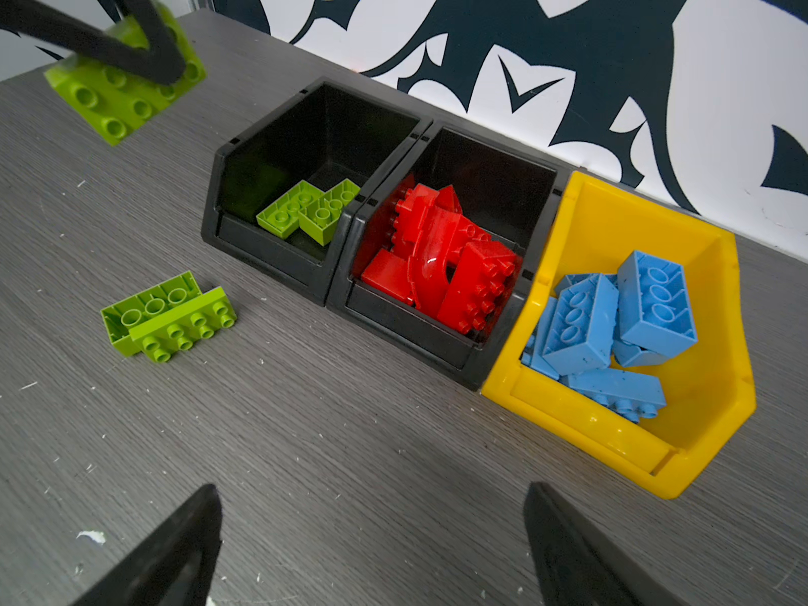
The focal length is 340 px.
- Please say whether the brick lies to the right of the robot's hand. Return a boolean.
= false
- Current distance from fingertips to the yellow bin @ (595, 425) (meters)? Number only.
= 0.161
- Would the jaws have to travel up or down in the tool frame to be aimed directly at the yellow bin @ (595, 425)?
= down
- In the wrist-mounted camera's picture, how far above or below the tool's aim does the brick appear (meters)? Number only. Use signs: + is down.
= -0.097
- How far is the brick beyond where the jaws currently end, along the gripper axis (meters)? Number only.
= 0.113
